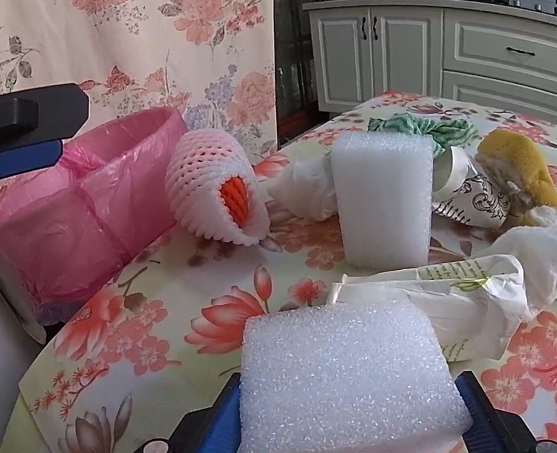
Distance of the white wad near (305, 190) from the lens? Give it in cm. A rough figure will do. 24
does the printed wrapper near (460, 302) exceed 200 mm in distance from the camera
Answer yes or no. No
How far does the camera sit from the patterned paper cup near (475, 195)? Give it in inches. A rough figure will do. 8
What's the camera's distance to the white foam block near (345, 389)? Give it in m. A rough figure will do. 0.10
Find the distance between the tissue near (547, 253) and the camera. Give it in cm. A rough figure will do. 14
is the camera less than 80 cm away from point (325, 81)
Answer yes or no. No
